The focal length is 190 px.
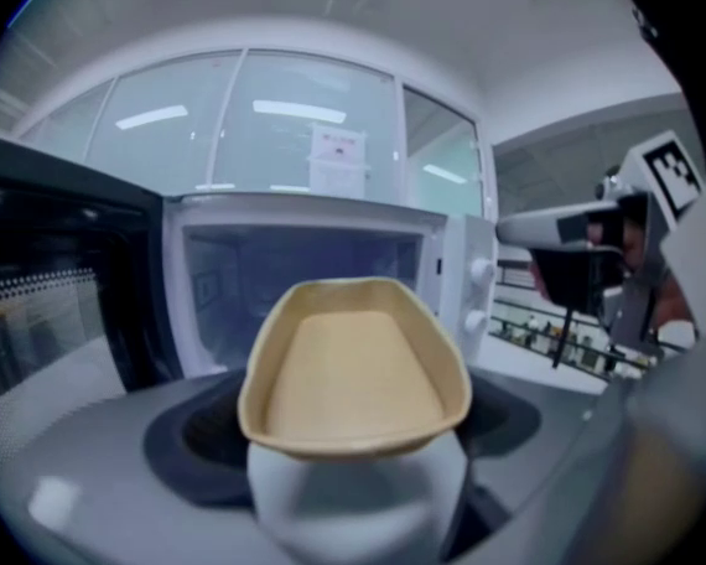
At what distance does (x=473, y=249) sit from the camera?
226mm

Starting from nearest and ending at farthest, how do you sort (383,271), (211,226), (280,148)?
(211,226)
(383,271)
(280,148)

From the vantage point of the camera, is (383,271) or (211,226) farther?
(383,271)

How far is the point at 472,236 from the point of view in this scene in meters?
0.222

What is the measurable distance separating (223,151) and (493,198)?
2045 mm

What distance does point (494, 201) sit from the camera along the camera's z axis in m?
1.371

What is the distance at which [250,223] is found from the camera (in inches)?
6.39

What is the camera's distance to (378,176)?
101.5 cm

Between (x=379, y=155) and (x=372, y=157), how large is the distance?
0.058 meters

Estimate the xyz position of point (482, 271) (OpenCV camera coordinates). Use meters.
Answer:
(0.176, -0.014, 0.224)

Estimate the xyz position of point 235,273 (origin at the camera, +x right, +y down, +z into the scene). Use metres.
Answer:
(-0.253, -0.019, 0.366)

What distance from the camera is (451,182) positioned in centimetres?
141.7

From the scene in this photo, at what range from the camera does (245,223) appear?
16.1 cm

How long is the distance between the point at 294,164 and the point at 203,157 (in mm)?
494

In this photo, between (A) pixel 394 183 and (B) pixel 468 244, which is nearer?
(B) pixel 468 244

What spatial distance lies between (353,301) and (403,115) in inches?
57.29

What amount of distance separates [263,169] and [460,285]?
3.389 feet

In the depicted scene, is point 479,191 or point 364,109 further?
point 479,191

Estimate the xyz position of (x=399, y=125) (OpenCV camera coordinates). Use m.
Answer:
(0.308, -1.037, 0.996)

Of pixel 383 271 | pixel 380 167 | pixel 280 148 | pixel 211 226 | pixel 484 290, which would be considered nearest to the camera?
pixel 211 226

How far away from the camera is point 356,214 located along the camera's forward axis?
0.639ft

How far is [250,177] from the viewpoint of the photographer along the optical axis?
0.810 meters

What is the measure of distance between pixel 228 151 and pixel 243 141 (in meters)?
0.094
